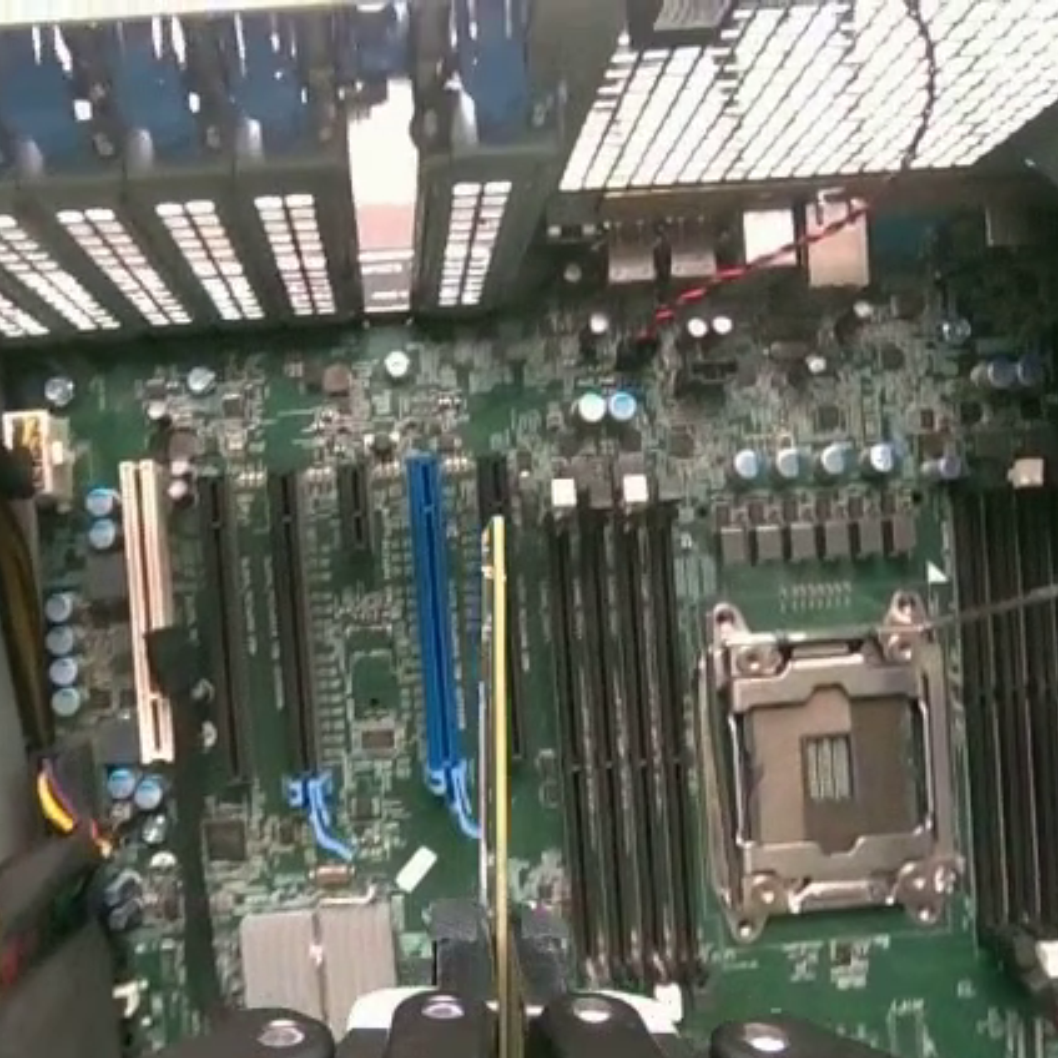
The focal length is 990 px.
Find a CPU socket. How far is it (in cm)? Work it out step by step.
Location: (832, 747)
Edges: (814, 629), (841, 907)
Size in pixels = √((841 − 814)² + (907 − 629)²) = 279 px
Physical size ≈ 8.4 cm
Depth = focal length × physical size / size in pixels = 990 × 8.4 / 279 = 29.8 cm
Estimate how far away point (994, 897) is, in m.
0.298
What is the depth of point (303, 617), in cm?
28.5
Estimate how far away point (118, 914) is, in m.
0.283
